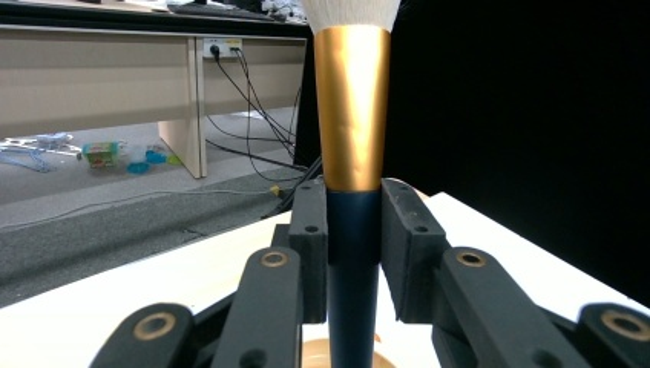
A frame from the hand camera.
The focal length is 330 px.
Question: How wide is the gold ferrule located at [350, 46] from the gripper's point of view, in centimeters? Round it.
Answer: Roughly 2 centimeters

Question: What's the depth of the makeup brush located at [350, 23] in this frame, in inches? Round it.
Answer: Roughly 3 inches

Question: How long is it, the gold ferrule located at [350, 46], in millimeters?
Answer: Roughly 43 millimeters

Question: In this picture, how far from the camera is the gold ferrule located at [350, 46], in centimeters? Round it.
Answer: Roughly 8 centimeters

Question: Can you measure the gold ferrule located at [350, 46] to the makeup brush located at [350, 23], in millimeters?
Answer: Roughly 7 millimeters

